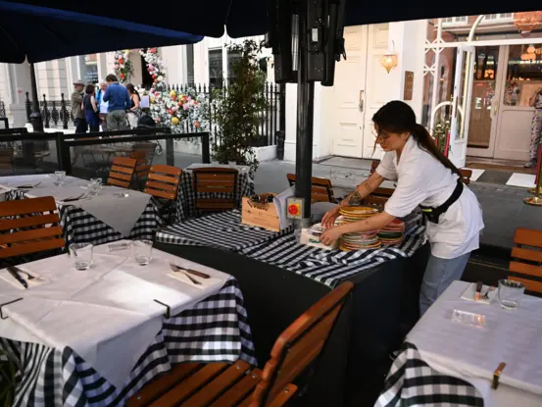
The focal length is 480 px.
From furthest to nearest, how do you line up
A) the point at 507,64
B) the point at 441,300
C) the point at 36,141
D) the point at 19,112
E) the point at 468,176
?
the point at 19,112
the point at 507,64
the point at 36,141
the point at 468,176
the point at 441,300

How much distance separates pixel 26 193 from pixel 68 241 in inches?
33.0

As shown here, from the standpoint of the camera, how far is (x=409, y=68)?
983 centimetres

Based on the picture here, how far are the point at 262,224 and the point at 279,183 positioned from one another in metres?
5.21

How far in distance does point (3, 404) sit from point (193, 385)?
0.78 m

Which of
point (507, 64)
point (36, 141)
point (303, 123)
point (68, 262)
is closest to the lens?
point (68, 262)

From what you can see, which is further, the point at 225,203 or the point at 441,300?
the point at 225,203

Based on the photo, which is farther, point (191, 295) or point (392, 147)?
point (392, 147)

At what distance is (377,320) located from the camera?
266cm

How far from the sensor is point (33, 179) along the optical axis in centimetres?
495

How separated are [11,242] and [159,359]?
204cm

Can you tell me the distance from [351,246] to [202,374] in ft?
3.61

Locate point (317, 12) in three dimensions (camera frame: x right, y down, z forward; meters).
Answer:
(0.26, -1.08, 2.72)

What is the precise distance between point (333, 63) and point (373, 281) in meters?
1.31

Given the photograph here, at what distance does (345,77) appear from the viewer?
10.6m

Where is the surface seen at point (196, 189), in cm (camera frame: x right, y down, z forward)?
(-83, -15, 540)

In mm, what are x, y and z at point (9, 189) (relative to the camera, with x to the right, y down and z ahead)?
(-2441, -128, 4551)

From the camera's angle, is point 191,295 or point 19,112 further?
point 19,112

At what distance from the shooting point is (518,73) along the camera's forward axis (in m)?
11.0

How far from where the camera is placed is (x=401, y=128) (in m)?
2.65

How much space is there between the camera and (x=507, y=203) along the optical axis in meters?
6.97

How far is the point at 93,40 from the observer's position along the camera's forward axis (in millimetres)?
5470

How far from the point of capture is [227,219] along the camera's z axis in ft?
11.1
